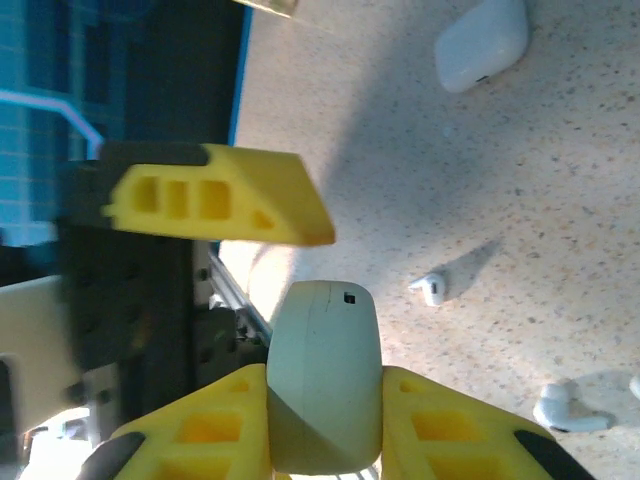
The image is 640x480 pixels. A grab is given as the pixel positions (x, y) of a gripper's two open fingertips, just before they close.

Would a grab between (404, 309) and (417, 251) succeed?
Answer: No

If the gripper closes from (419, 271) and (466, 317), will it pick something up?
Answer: No

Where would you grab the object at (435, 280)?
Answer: [[425, 258], [445, 323]]

